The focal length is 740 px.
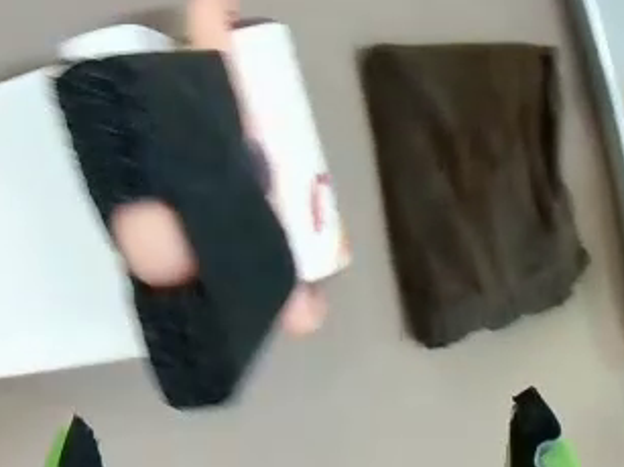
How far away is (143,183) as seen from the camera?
0.493ft

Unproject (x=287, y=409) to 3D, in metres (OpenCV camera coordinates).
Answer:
(-0.011, 0.085, 0.350)

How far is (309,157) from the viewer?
288 millimetres

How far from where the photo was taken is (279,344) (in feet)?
1.138

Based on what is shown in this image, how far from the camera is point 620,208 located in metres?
0.515

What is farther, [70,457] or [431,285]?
[431,285]

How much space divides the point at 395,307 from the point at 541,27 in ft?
0.743

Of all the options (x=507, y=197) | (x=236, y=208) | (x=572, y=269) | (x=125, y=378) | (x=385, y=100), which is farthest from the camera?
(x=572, y=269)

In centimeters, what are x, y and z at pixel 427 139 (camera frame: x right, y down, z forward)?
(6.3, -5.0, 39.0)

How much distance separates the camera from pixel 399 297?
0.392 m

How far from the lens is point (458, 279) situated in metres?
0.399

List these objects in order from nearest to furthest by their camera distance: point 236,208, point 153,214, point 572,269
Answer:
point 153,214, point 236,208, point 572,269

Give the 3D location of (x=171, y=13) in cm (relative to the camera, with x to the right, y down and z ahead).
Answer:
(-6.1, -9.8, 31.3)

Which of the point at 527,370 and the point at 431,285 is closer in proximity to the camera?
the point at 431,285

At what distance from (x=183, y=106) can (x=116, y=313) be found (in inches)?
3.70

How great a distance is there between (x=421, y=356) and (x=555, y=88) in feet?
0.636

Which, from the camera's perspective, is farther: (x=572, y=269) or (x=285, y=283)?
(x=572, y=269)

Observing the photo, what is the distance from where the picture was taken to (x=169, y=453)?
313 millimetres

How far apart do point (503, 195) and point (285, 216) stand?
0.636 ft

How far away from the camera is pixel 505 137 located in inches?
16.83

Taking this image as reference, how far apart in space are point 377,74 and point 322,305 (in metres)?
0.122

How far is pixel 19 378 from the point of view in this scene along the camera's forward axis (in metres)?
0.273

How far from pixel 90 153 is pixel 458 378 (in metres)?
0.320
